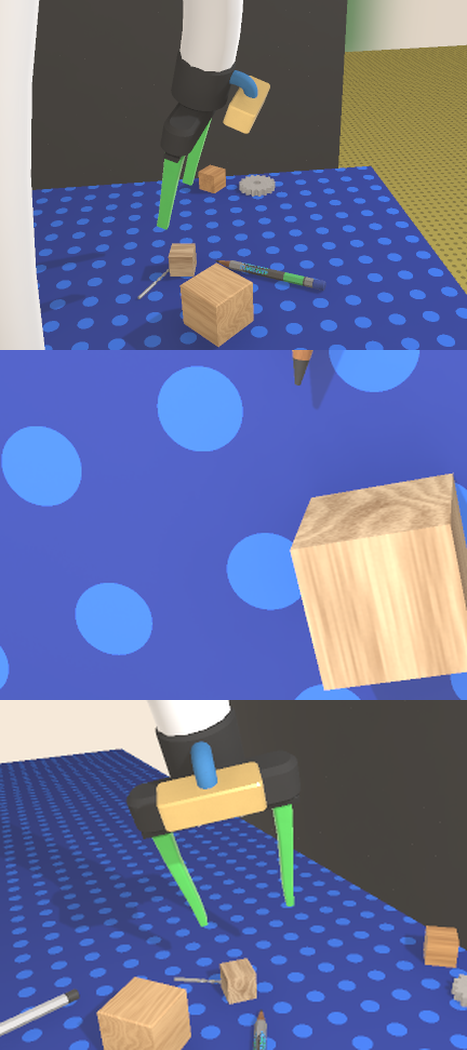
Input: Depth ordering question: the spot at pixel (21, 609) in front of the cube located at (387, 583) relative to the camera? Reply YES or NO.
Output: NO
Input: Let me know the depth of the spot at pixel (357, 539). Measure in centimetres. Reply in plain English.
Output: Roughly 19.5 cm.
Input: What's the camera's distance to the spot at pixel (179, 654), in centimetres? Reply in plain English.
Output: Maybe 24.4 cm.
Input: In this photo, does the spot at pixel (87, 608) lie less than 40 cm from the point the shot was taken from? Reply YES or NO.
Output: YES
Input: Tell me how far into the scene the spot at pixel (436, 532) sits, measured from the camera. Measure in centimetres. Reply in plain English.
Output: 19.2 cm.
